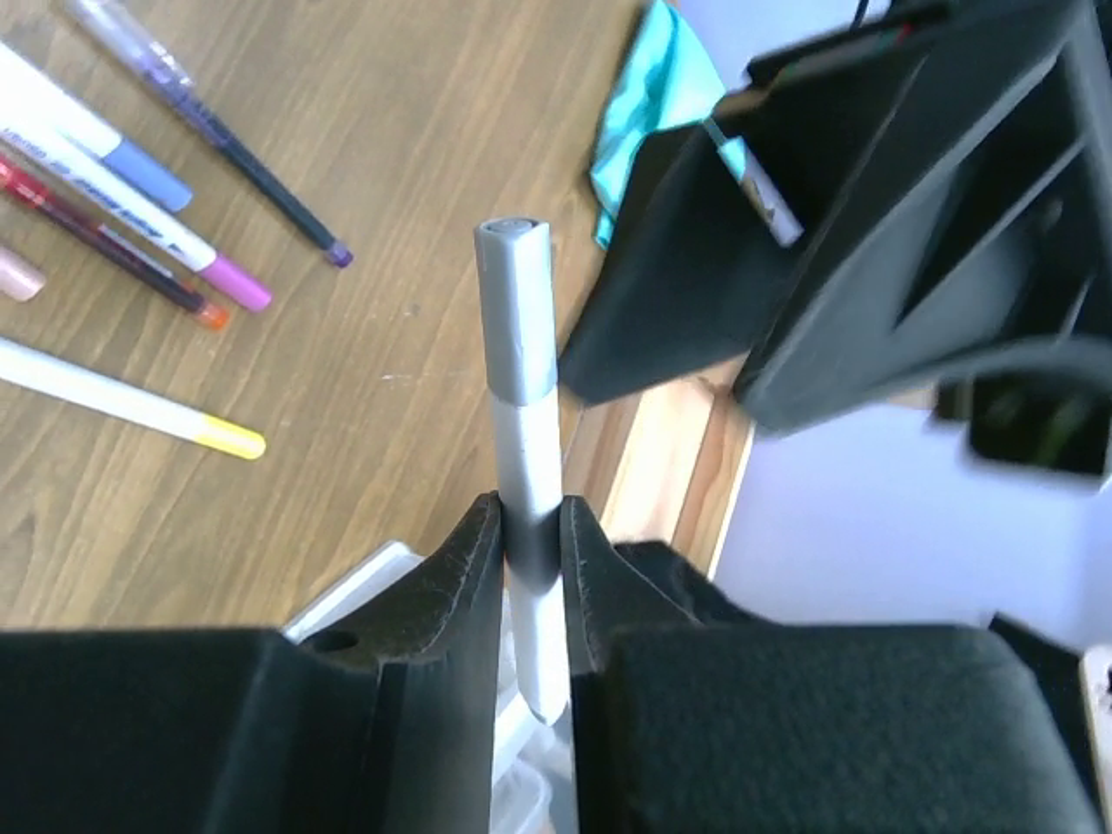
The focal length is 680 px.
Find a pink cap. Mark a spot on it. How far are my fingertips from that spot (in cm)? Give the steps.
Where the fingertips would meet: pixel (532, 511), depth ~ 14.9 cm
Pink cap: pixel (221, 273), depth ~ 28.4 cm
Forward = object depth - fingertip depth = 28.4 - 14.9 = 13.5 cm
Right of the fingertips ~ -13.6 cm
Down from the fingertips ~ -8.1 cm
Distance = sqrt(forward**2 + right**2 + down**2) = sqrt(13.5**2 + (-13.6)**2 + (-8.1)**2) = 20.8 cm
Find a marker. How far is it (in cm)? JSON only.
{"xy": [136, 44], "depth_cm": 24.8}
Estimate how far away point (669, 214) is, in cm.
15.9
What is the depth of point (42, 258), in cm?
24.2
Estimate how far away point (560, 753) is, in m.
0.262
